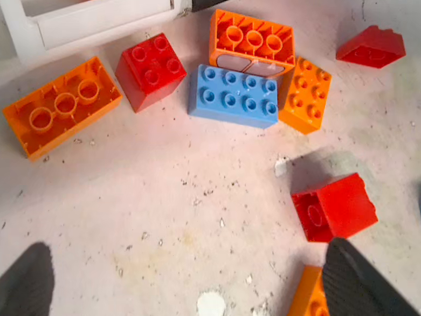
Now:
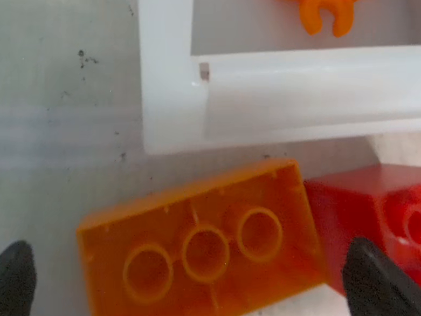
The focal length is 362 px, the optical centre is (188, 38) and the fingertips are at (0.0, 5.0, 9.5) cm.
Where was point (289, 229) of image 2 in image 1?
[101, 84]
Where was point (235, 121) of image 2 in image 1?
[57, 39]
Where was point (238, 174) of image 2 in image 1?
[72, 68]
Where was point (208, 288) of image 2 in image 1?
[70, 117]
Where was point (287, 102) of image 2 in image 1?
[79, 26]
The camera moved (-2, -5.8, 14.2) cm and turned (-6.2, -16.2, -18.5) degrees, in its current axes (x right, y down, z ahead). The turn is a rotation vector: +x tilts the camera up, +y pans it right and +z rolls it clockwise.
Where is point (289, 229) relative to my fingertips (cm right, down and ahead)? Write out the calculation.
Match in image 1: (101, 84)
Lens distortion: small
Corrected for the turn = (101, 84) rotated by (6.2, 16.2, 18.5) degrees = (200, 31)
Parallax in y = 31 - 229 = -198 px
Pixels from centre = 31 - 38 = -7 px
Depth = (focal length · move down - pixels from centre · move ahead) / parallax = (362 · (-5.8) - (-7) · 14.2) / (-198) = (-2099.6 - (-99.4)) / (-198) = -2000.2 / (-198) = 10.1 cm
Right of the camera ≈ 2.8 cm
Down from the camera ≈ 5.0 cm
Offset = (right, down, depth) - fingertips = (2.8, 5.0, 10.1) - (0.0, 5.0, 9.5) = (2.8, 0.0, 0.6) cm
Between the fingers? maybe
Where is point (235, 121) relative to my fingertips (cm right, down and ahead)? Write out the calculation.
Match in image 1: (57, 39)
Lens distortion: small
Corrected for the turn = (57, 39) rotated by (6.2, 16.2, 18.5) degrees = (174, -23)
Parallax in y = -23 - 121 = -144 px
Pixels from centre = -23 - 38 = -61 px
Depth = (focal length · move down - pixels from centre · move ahead) / parallax = (362 · (-5.8) - (-61) · 14.2) / (-144) = (-2099.6 - (-866.2)) / (-144) = -1233.4 / (-144) = 8.6 cm
Right of the camera ≈ 1.1 cm
Down from the camera ≈ 1.8 cm
Offset = (right, down, depth) - fingertips = (1.1, 1.8, 8.6) - (0.0, 5.0, 9.5) = (1.1, -3.2, -0.9) cm
Between the fingers? no
